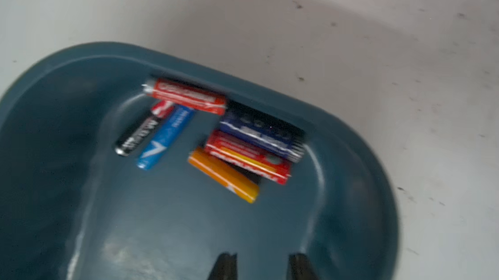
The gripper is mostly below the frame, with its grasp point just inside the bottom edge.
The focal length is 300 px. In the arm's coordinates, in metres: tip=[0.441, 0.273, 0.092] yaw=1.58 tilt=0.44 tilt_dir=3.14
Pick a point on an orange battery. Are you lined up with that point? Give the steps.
Orange battery: pixel (223, 179)
Spot straight below the gripper: (254, 193)
Offset right in the picture ≈ -0.017 m
Offset up in the picture ≈ 0.008 m
Picture right, in the arm's axes = (cos(yaw), sin(yaw)) = (cos(1.58), sin(1.58)) = (-0.009, 1.000)
Picture up, in the arm's axes = (-sin(yaw), cos(yaw)) = (-1.000, -0.009)
Move = offset right * picture right + offset up * picture up = -0.017 * (-0.009, 1.000) + 0.008 * (-1.000, -0.009) = (-0.008, -0.017) m
Target = tip + move = (0.441, 0.273) + (-0.008, -0.017) = (0.433, 0.256) m
Distance to move = sqrt((-0.008)^2 + (-0.017)^2) = 0.019 m
Lined up (within 0.02 m)? 0.019 < 0.02, so yes
